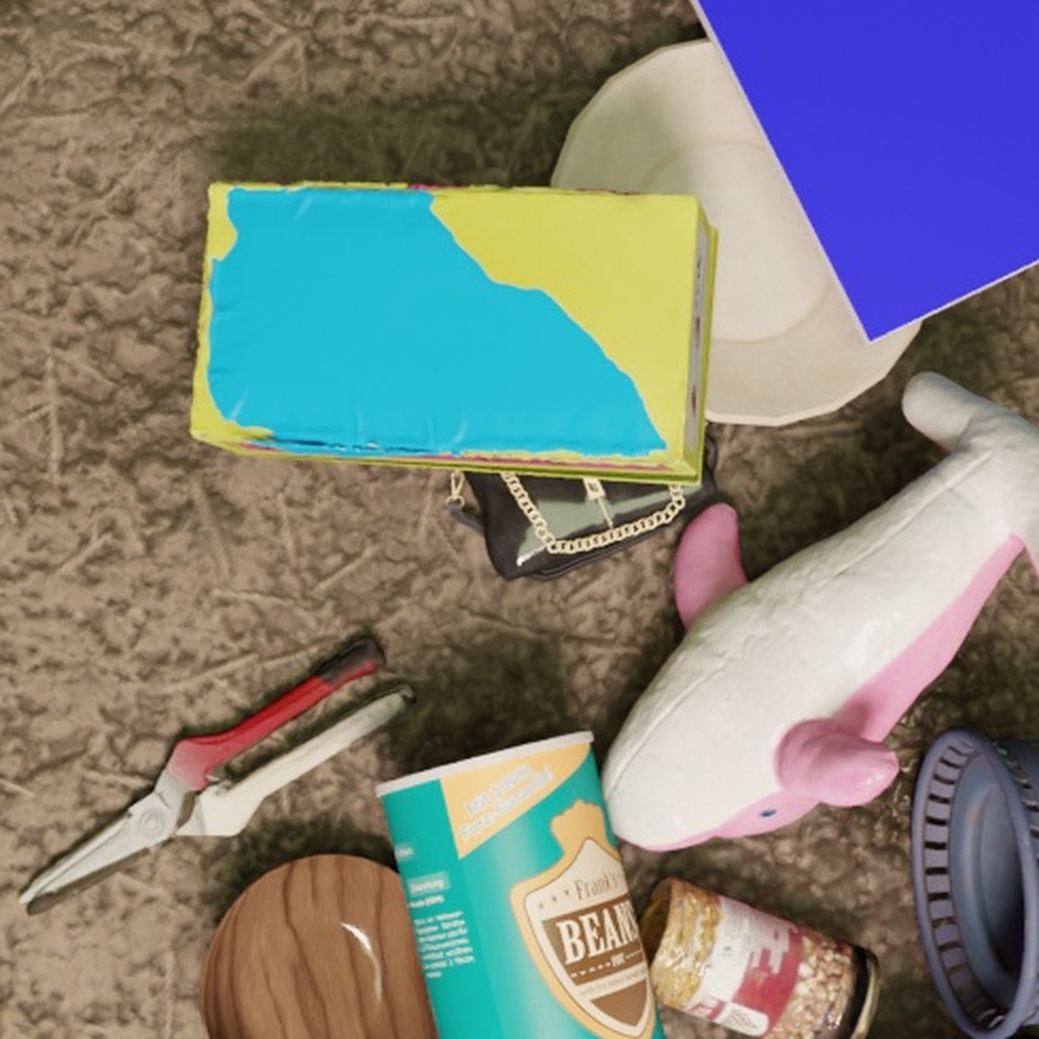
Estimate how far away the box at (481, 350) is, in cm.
85.5
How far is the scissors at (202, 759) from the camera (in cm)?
88.7
